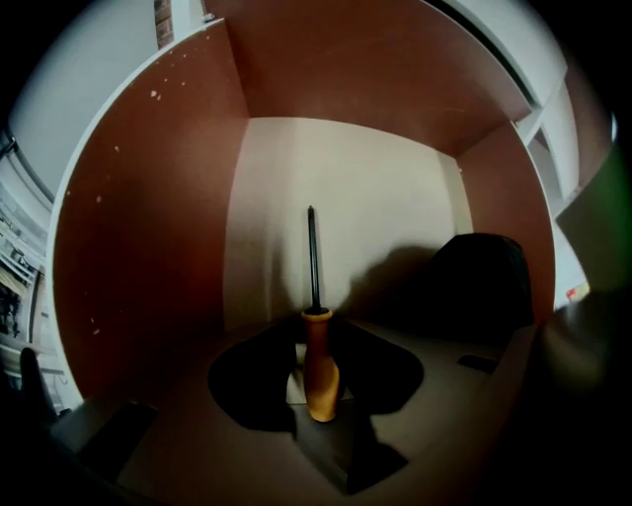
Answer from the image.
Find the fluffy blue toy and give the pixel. No fluffy blue toy in view, so I can't say.
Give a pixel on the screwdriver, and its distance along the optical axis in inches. (x=321, y=371), 3.5 inches
